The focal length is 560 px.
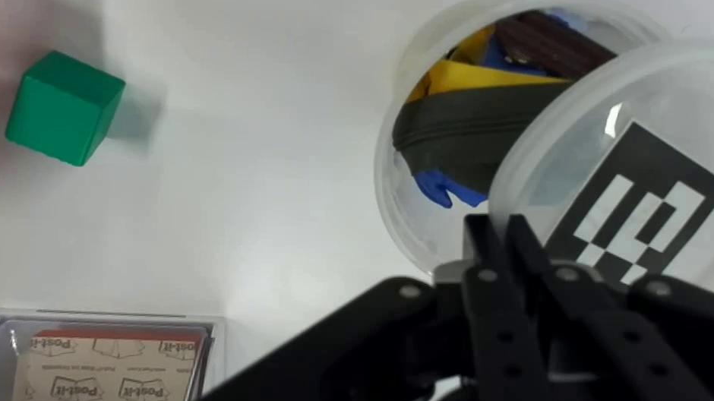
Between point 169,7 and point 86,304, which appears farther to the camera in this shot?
point 86,304

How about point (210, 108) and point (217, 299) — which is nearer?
point (210, 108)

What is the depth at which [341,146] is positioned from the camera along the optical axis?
26.4 centimetres

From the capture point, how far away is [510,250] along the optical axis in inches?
5.73

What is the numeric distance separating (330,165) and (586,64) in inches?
4.95

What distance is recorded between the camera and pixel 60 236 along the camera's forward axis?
28.4 cm

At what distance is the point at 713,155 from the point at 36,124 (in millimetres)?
241

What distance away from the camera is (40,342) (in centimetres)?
29.2

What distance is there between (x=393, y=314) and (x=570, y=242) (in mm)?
85

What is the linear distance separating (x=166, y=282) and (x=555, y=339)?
9.19 inches

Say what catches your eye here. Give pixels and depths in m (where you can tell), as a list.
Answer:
- clear round tub (388, 188)
- green block (64, 109): 0.218 m
- Post-it pack (99, 387): 0.294 m

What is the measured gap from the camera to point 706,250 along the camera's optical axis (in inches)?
7.39

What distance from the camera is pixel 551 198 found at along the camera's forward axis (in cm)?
16.4

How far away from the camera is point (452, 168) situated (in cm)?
19.2

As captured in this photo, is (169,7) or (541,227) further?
(169,7)

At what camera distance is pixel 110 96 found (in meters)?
0.23

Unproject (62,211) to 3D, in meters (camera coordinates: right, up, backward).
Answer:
(-0.139, -0.005, -0.277)

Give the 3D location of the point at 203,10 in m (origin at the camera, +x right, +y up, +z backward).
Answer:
(-0.062, 0.078, -0.230)
